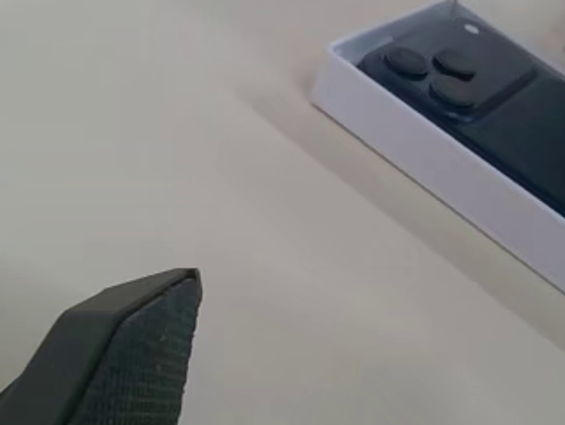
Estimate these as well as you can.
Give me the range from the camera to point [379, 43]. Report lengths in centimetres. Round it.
25
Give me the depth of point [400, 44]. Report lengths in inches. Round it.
10
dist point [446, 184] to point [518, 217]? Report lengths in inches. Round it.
1
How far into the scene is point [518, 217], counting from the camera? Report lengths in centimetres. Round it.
21
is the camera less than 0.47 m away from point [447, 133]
yes
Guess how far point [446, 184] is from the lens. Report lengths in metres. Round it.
0.22
